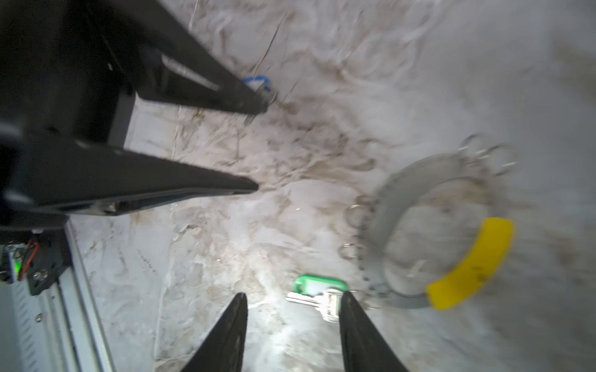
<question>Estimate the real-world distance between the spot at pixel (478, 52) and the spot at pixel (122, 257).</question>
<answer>44.2 cm</answer>
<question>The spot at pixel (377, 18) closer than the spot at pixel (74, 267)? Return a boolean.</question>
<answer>true</answer>
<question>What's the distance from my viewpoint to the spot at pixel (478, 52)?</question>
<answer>19.1 cm</answer>
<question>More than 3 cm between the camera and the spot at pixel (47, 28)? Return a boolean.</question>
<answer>true</answer>
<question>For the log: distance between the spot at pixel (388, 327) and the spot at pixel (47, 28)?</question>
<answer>23.9 cm</answer>
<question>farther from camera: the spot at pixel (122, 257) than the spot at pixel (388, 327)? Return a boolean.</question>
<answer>true</answer>
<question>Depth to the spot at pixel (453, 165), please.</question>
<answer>17.8 cm</answer>
